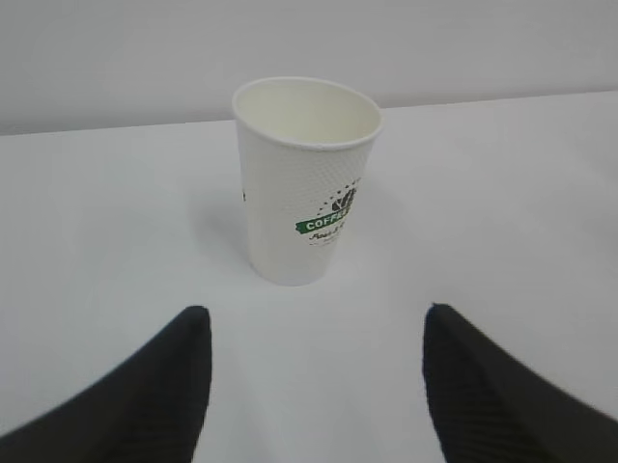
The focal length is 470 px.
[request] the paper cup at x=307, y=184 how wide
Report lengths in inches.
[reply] I'd say 2.8 in.
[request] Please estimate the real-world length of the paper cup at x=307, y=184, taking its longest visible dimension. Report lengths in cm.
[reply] Estimated 12.7 cm.
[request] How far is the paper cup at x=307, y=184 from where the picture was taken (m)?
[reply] It's about 0.256 m away.
